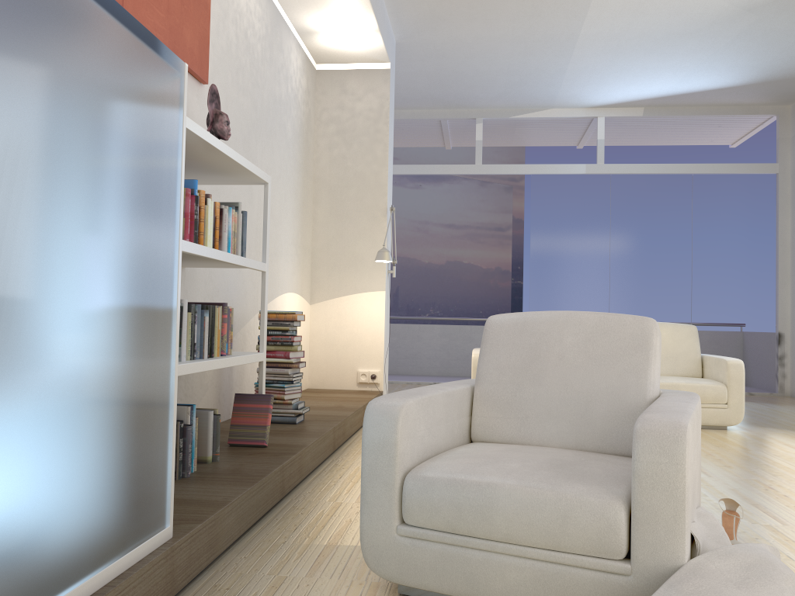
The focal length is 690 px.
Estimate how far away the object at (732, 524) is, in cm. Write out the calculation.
Opposite edges: (729, 498), (735, 544)
Physical span ≈ 17.4 cm
Span in the image = √((735 − 729)² + (544 − 498)²) = 46 px
Distance = focal length × physical span ÷ span in the image = 690 × 17.4 ÷ 46 = 261.0 cm
